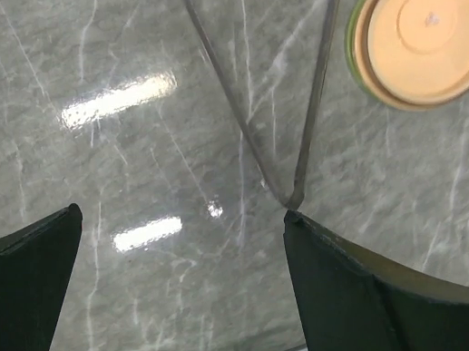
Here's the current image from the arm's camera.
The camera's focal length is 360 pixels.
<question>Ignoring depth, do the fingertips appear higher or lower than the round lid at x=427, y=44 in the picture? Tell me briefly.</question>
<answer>The fingertips are lower in the picture.</answer>
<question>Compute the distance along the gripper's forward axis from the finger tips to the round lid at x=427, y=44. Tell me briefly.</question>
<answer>Estimated 180 millimetres.</answer>
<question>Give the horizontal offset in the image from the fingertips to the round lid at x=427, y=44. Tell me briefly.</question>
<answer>About 189 millimetres right.</answer>
